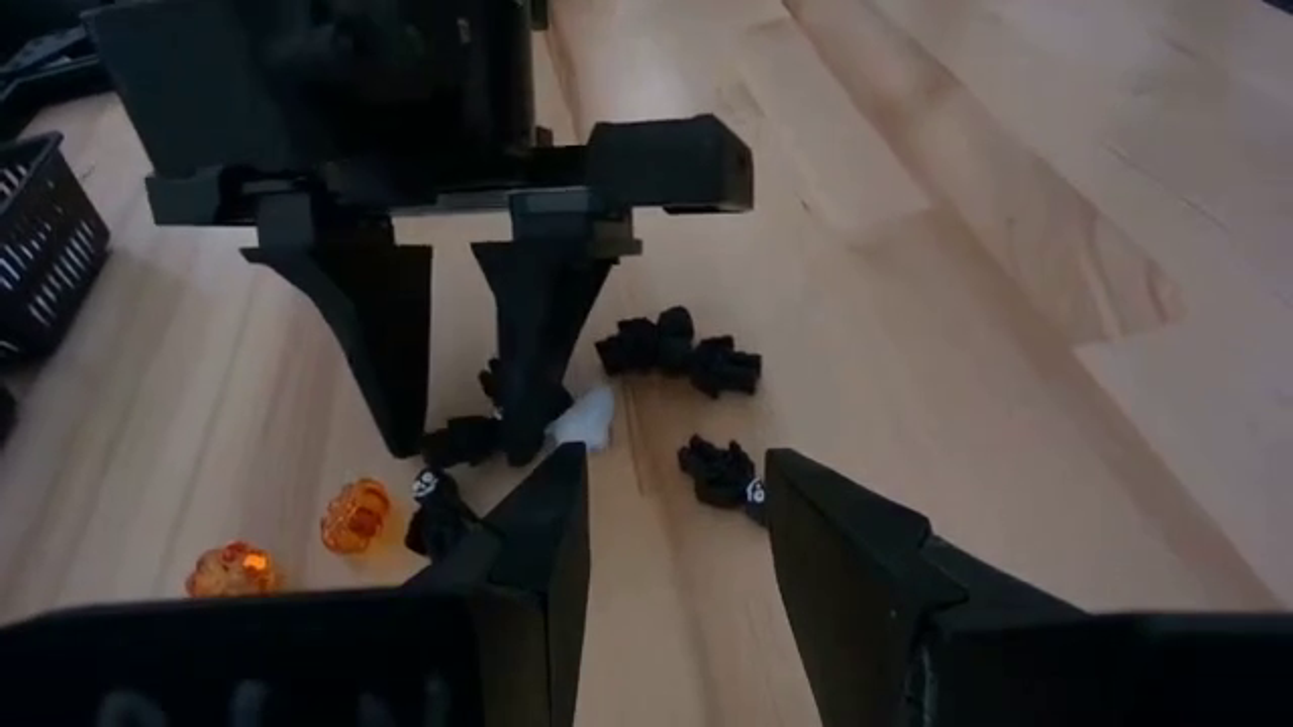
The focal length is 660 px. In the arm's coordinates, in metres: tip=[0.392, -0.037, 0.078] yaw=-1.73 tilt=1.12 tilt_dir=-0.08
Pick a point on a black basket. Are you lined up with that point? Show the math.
Black basket: pixel (51, 223)
Spot straight below the gripper: (747, 650)
Offset right in the picture: about -0.292 m
Offset up in the picture: about 0.191 m
Picture right, in the arm's axes = (cos(yaw), sin(yaw)) = (cos(-1.73), sin(-1.73)) = (-0.159, -0.987)
Picture up, in the arm's axes = (-sin(yaw), cos(yaw)) = (0.987, -0.159)
Move = offset right * picture right + offset up * picture up = -0.292 * (-0.159, -0.987) + 0.191 * (0.987, -0.159) = (0.235, 0.258) m
Goal = tip + move = (0.392, -0.037) + (0.235, 0.258) = (0.627, 0.221) m
Distance to move = sqrt(0.235^2 + 0.258^2) = 0.349 m
Lined up (within 0.02 m)? 0.349 >= 0.02, so no
